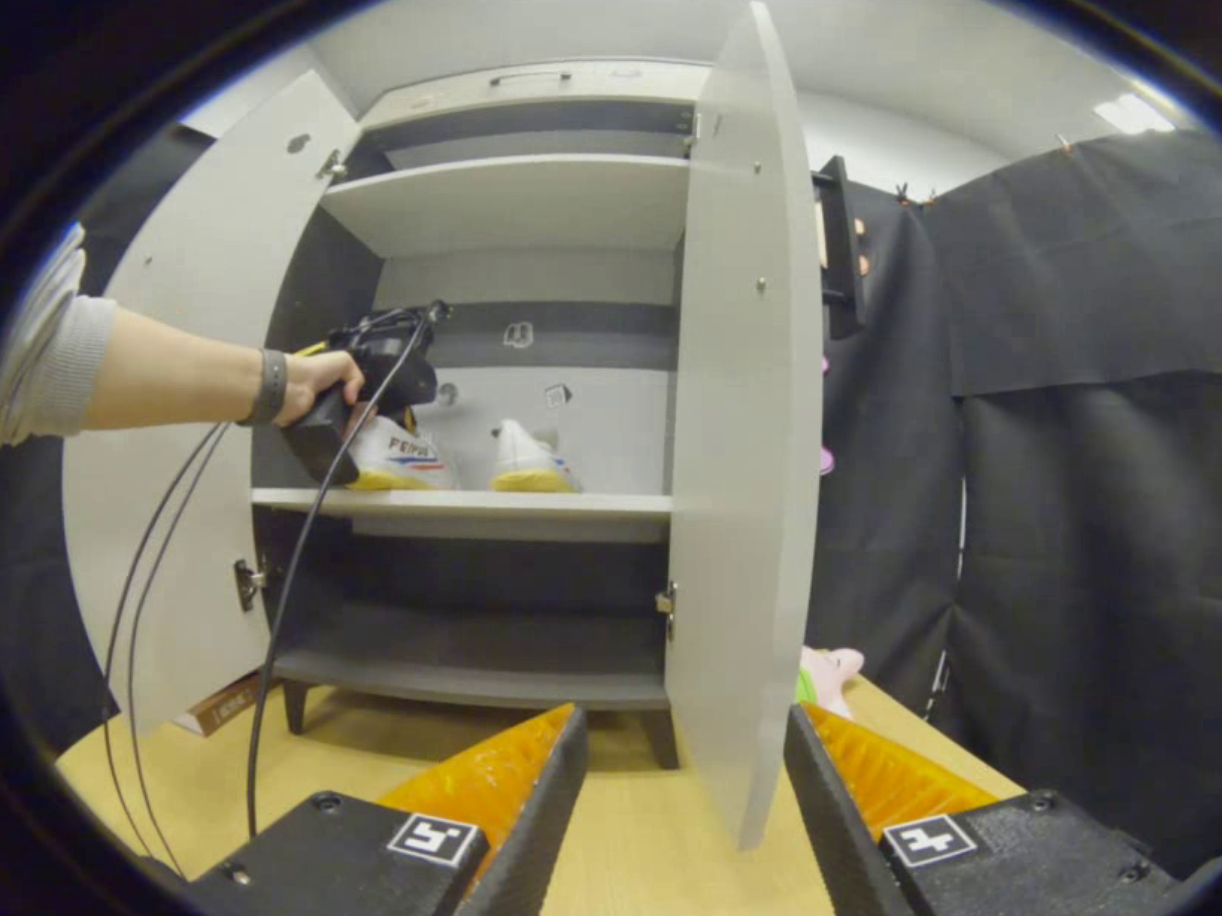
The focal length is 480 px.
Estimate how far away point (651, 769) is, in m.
0.459
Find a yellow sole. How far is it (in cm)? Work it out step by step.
Location: (534, 481)
Edges: (491, 480), (569, 482)
Apparent size = sqrt((569 - 491)^2 + (482 - 480)^2) = 78 px
Physical size ≈ 7.4 cm
Depth = focal length * physical size / apparent size = 480 * 7.4 / 78 = 45.5 cm
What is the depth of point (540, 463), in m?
0.429
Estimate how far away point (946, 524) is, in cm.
100.4
